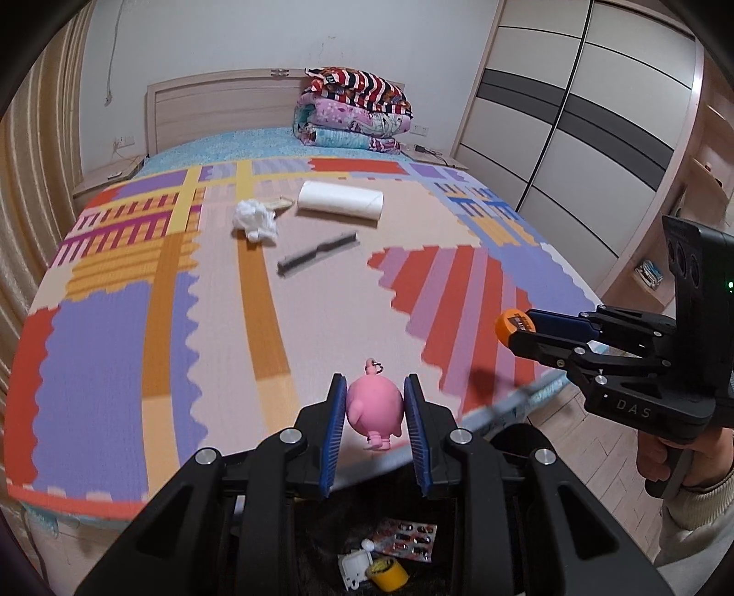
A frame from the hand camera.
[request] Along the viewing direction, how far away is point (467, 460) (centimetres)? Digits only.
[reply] 6.7
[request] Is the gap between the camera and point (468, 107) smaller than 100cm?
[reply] no
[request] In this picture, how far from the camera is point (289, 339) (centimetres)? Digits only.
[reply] 20.3
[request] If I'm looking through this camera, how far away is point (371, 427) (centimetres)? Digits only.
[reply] 10.8
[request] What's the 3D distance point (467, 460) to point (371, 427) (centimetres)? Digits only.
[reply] 4.9
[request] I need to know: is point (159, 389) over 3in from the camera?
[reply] yes
